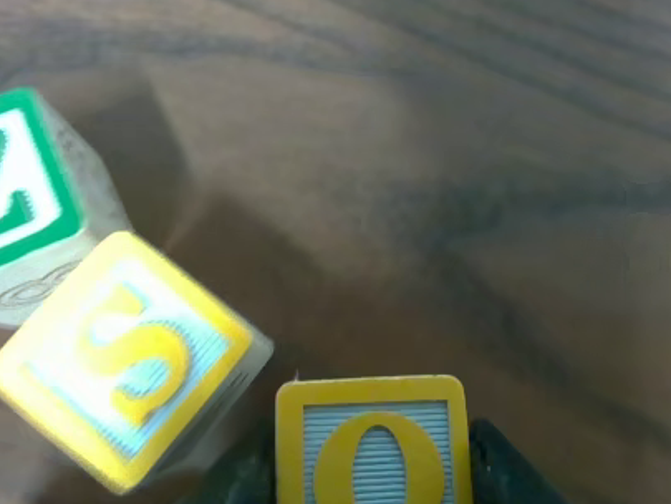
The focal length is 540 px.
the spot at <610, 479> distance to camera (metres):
0.109
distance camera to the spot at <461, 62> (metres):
0.133
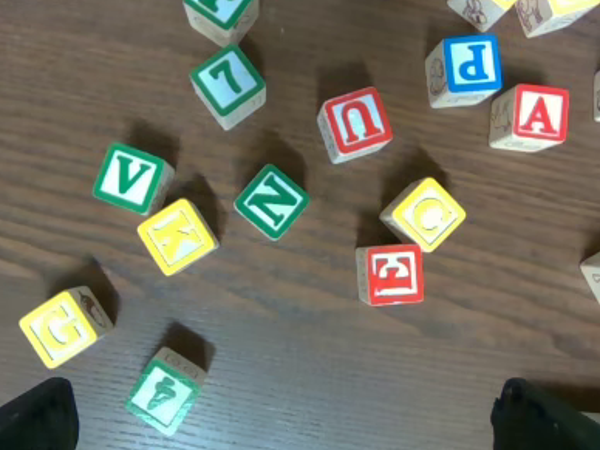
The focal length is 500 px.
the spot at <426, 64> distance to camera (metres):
0.299
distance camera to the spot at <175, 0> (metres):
0.291
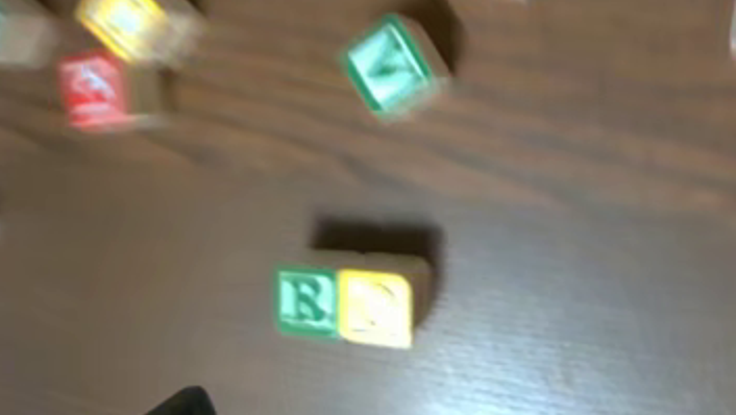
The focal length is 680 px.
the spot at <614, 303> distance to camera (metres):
0.275
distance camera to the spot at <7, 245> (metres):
0.394
